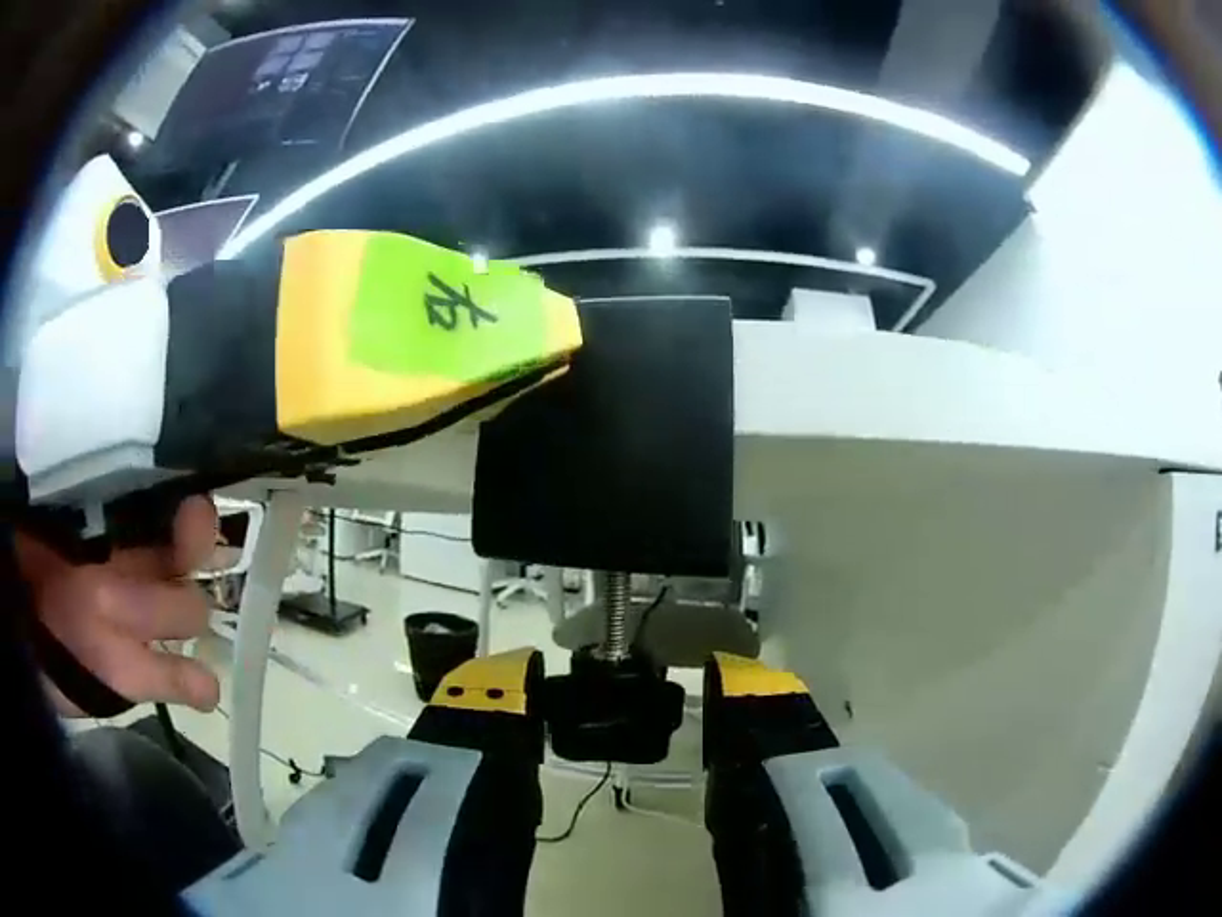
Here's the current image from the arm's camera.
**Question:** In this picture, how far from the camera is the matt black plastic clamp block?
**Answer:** 7.3 cm.

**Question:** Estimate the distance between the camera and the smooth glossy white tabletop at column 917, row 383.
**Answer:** 6.9 cm.

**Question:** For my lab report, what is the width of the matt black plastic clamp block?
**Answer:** 4.9 cm.

